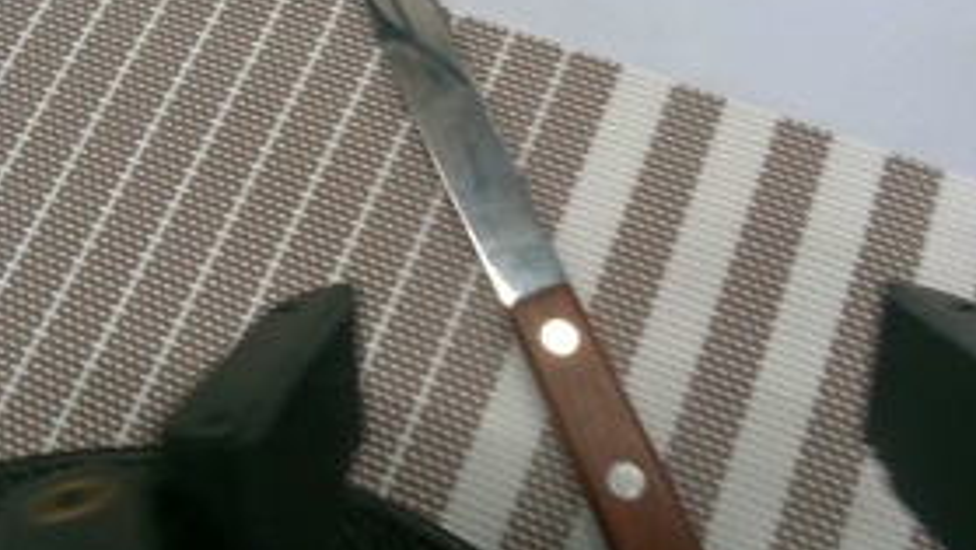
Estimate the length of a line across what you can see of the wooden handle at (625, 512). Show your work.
Physical span ≈ 1.3 cm
Endpoints: (599, 525), (672, 490)
Span in the image = √((672 - 599)² + (525 - 490)²) = 81 px
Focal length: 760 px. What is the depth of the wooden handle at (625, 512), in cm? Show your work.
Distance = focal length · physical span / span in the image = 760 · 1.3 / 81 = 12.2 cm
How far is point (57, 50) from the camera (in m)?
0.164
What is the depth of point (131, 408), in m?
0.144
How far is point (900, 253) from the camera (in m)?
0.146
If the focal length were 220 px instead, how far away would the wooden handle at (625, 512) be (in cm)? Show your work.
Distance = focal length · physical span / span in the image = 220 · 1.3 / 81 = 3.5 cm
